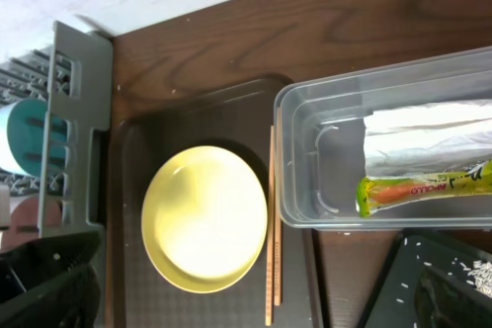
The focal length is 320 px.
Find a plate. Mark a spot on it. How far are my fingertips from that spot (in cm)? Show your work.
Where the fingertips would meet: at (252, 294), depth ≈ 9.5 cm
Plate: at (204, 210), depth ≈ 42.9 cm
Ahead = object depth - fingertip depth = 42.9 - 9.5 = 33.4 cm
Right of the fingertips ≈ -6.5 cm
Down from the fingertips ≈ 1.1 cm
Straight-line distance = √(ahead² + right² + down²) = √(33.4² + (-6.5)² + 1.1²) = 34.0 cm
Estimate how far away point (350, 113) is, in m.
0.360
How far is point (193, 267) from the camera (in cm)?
42.4
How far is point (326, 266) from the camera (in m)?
0.362
